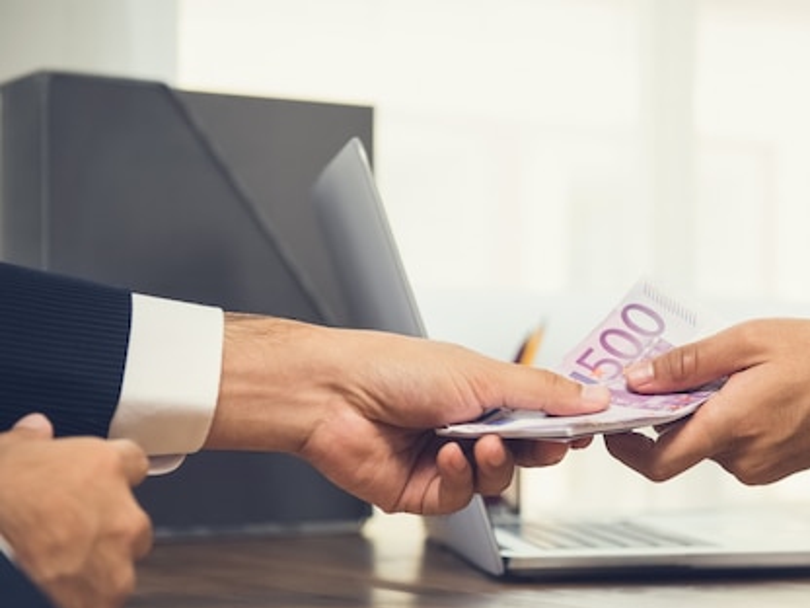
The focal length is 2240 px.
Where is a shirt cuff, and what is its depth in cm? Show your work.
Location: (170, 379)
Endpoints: (158, 470), (180, 303)
Span in the image = sqrt((180 - 158)^2 + (470 - 303)^2) = 168 px
Actual span ≈ 8.0 cm
Distance from the camera = focal length * actual span / span in the image = 2240 * 8.0 / 168 = 106.7 cm
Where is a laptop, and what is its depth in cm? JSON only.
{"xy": [575, 536], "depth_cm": 122.5}
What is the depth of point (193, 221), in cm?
143.0
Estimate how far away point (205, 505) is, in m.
1.415
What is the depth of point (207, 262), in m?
1.432
